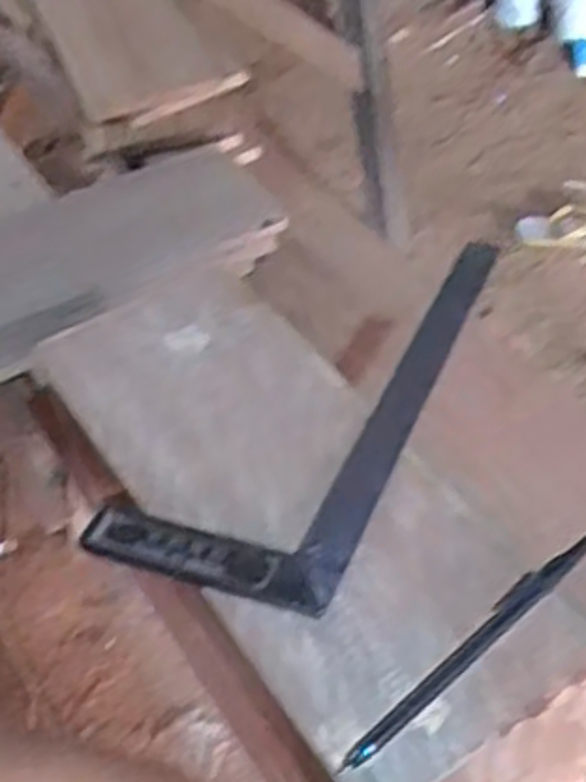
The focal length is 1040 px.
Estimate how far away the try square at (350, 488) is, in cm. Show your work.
Endpoints: (81, 547), (496, 248)
Actual size ≈ 28.2 cm
Size in pixels = sqrt((496 - 81)^2 + (547 - 248)^2) = 511 px
Distance from the camera = focal length * actual size / size in pixels = 1040 * 28.2 / 511 = 57.4 cm
